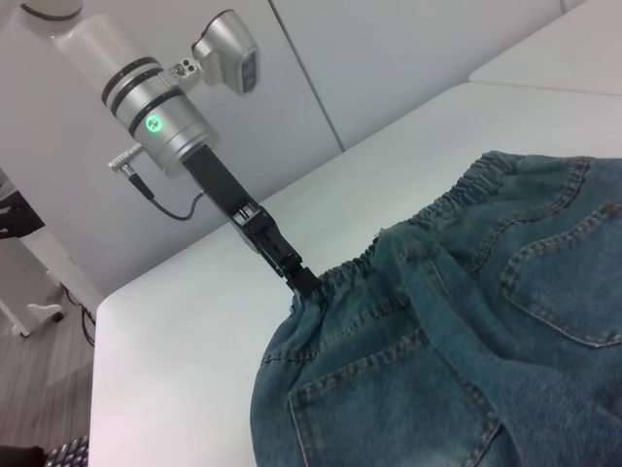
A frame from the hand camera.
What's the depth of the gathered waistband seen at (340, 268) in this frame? ~49.4 centimetres
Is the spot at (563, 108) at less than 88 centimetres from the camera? yes
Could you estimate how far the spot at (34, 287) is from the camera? ~265.7 centimetres
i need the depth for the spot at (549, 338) ~34.0 centimetres
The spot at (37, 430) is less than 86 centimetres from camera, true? no
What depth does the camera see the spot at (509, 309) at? ~37.1 centimetres
